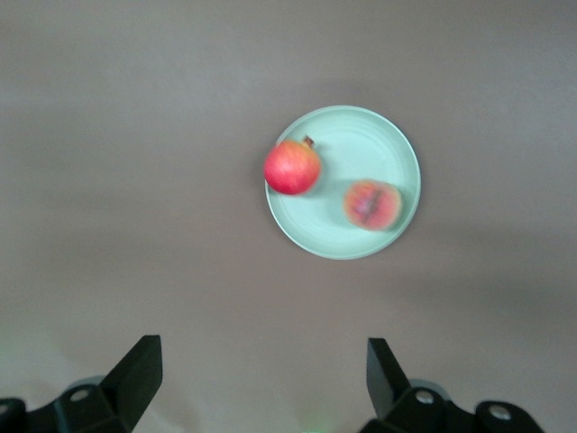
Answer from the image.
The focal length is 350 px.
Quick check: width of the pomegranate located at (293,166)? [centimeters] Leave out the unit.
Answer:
7.9
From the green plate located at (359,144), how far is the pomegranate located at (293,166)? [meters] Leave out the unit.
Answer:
0.112
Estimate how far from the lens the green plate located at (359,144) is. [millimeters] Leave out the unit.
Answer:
518
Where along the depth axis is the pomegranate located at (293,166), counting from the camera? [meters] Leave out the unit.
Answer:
0.479
